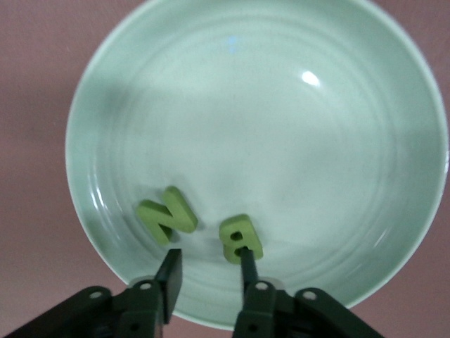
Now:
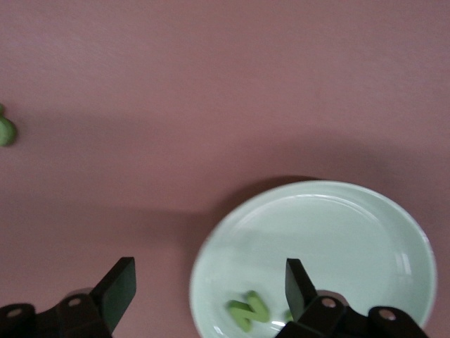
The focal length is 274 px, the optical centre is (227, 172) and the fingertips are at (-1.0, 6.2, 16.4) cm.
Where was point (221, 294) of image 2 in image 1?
[128, 189]
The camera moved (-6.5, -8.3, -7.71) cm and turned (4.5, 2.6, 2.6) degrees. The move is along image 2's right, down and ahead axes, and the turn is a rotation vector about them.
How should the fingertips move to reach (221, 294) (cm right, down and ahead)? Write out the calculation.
In image 1: (128, 189)
Lens distortion: small
Without the rotation = (128, 189) rotated by (-4.5, -2.6, -2.6) degrees = (114, 216)
Disparity in x = 114 - 221 = -107 px
Pixels from centre = 114 - 227 = -113 px
Depth = (focal length * move right - pixels from centre * move ahead) / disparity = (274 * (-6.5) - (-113) * (-7.71)) / (-107) = (-1781 - 871.23) / (-107) = -2652.23 / (-107) = 24.8 cm
Right of the camera ≈ -0.5 cm
Down from the camera ≈ 11.2 cm
Offset = (right, down, depth) - fingertips = (-0.5, 11.2, 24.8) - (-1.0, 6.2, 16.4) = (0.5, 5.0, 8.4) cm
Would the fingertips close on that exact spot? no
